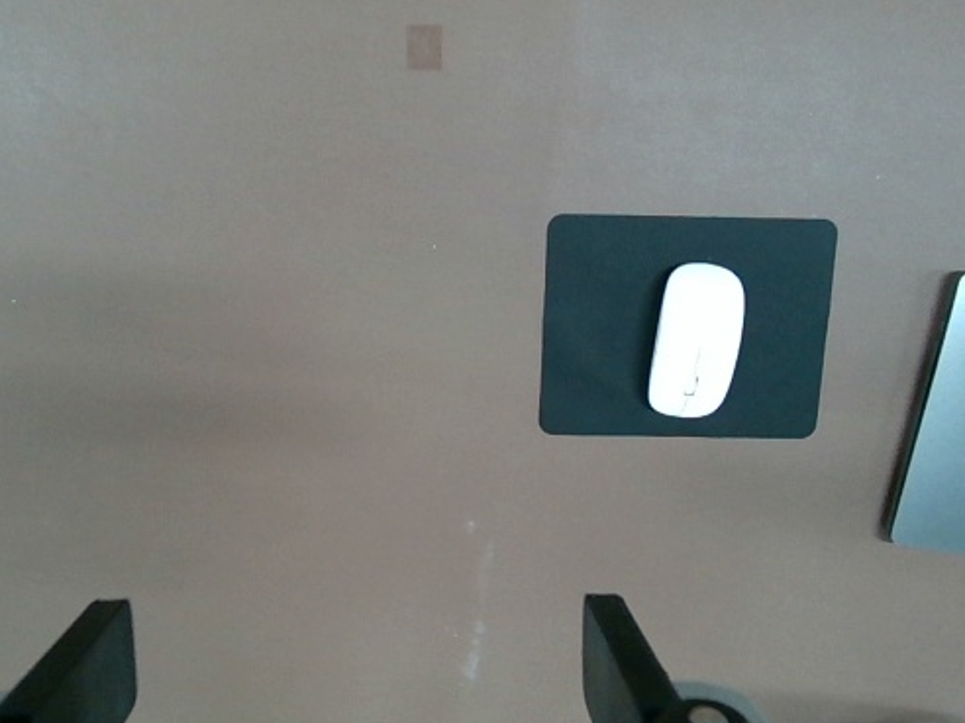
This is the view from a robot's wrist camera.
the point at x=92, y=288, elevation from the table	0.000 m
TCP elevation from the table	0.396 m
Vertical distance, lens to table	0.547 m
